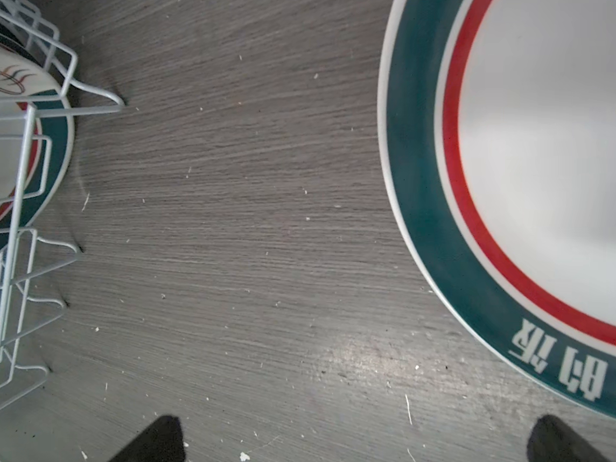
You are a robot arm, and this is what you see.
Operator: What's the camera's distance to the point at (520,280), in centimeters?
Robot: 12.7 centimeters
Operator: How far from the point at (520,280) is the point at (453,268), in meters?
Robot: 0.025 meters
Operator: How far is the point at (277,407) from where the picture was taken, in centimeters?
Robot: 25.5 centimeters
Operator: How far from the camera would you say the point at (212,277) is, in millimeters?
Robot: 268 millimeters
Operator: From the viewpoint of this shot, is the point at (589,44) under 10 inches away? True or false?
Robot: true
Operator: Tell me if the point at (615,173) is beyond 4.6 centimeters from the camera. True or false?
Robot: true
